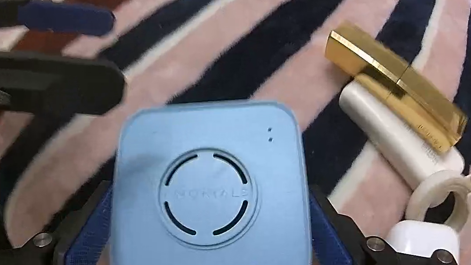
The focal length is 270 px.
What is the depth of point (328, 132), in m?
0.13
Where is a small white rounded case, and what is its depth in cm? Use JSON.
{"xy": [422, 237], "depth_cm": 7.8}
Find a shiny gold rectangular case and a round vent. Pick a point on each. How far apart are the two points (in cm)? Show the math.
Shiny gold rectangular case: at (396, 84), depth ≈ 10.6 cm
Round vent: at (211, 202), depth ≈ 9.7 cm
Gap across the image ≈ 10.1 cm
Depth gap = 10.6 - 9.7 = 0.9 cm
Distance = √(gap across the image² + depth gap²) = √(10.1² + 0.9²) = 10.1 cm
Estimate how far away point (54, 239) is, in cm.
7.1
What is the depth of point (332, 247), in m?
0.08
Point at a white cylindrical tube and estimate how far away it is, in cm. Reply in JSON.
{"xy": [400, 141], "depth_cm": 10.8}
